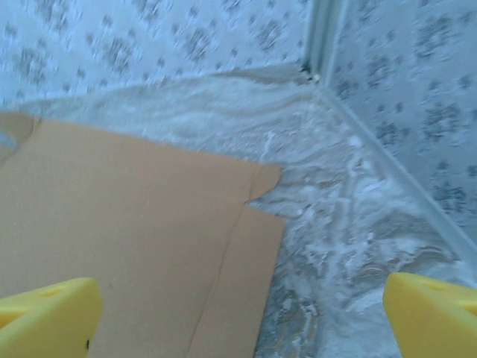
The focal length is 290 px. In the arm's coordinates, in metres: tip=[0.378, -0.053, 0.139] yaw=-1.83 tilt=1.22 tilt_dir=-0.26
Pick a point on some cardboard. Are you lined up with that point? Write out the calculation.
Cardboard: at (134, 224)
Spot straight below the gripper: below the picture
Error right in the picture ~ -0.097 m
Error up in the picture ~ 0.116 m
Picture right, in the arm's axes = (cos(yaw), sin(yaw)) = (cos(-1.83), sin(-1.83)) = (-0.256, -0.967)
Picture up, in the arm's axes = (-sin(yaw), cos(yaw)) = (0.967, -0.256)
Move = error right * picture right + error up * picture up = -0.097 * (-0.256, -0.967) + 0.116 * (0.967, -0.256) = (0.137, 0.064) m
New position = tip + move = (0.378, -0.053) + (0.137, 0.064) = (0.515, 0.011) m
Distance to move = sqrt(0.137**2 + 0.064**2) = 0.151 m
Lined up (within 0.02 m)? 0.151 >= 0.02, so no
